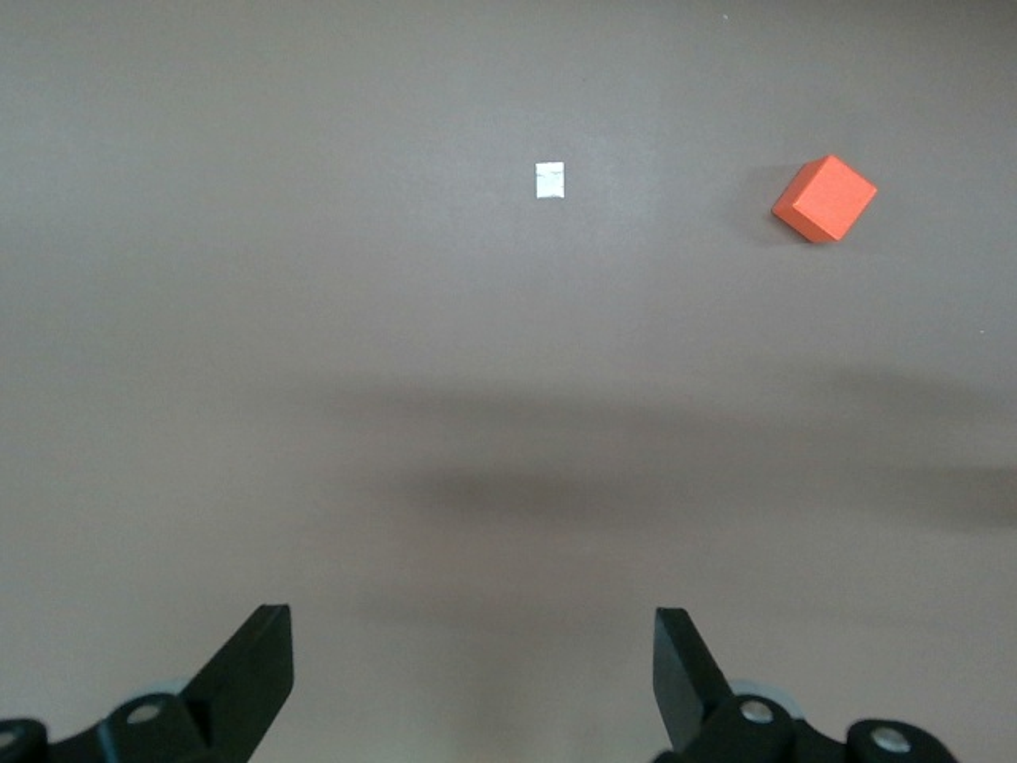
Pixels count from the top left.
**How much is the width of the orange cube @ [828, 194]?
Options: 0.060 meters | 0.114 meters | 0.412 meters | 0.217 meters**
0.060 meters

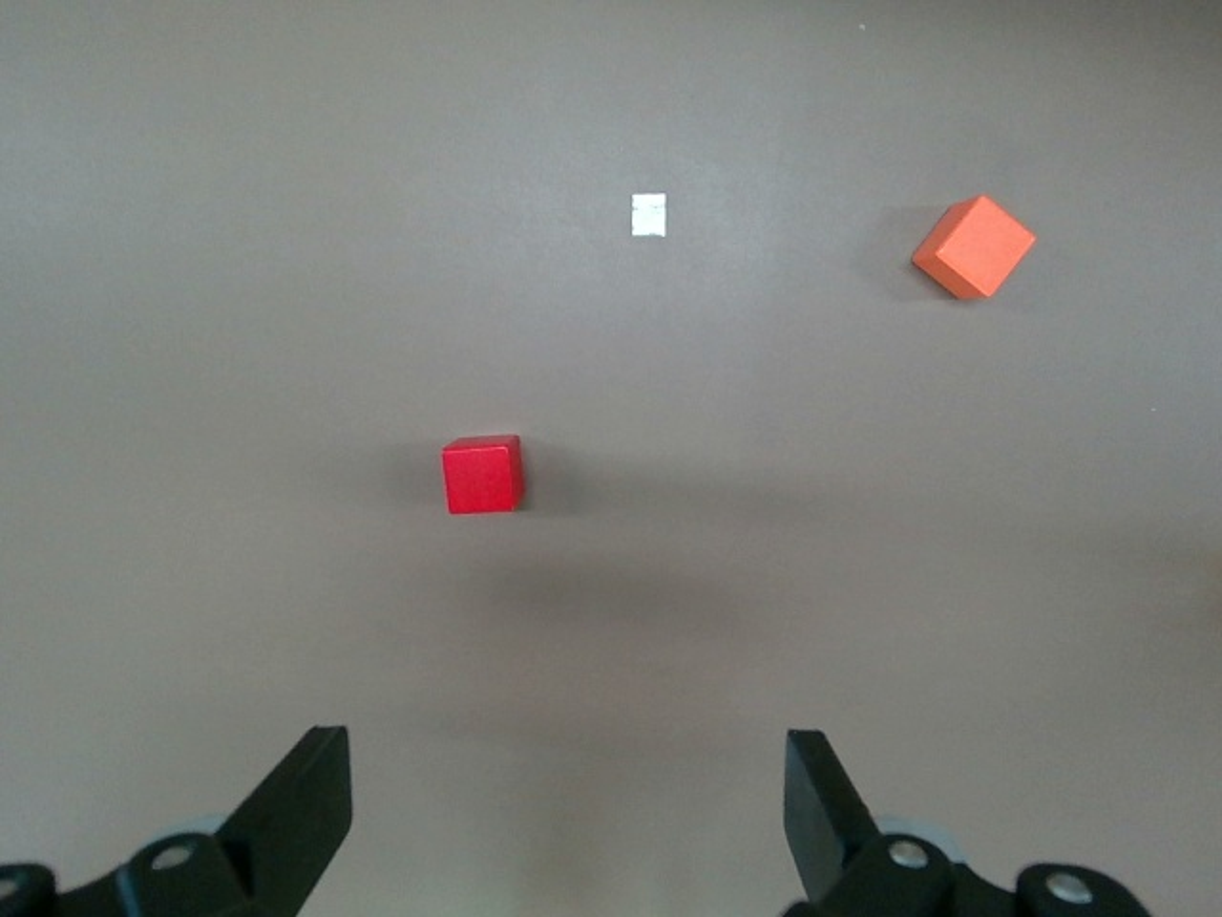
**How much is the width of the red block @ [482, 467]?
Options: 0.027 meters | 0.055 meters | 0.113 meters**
0.055 meters

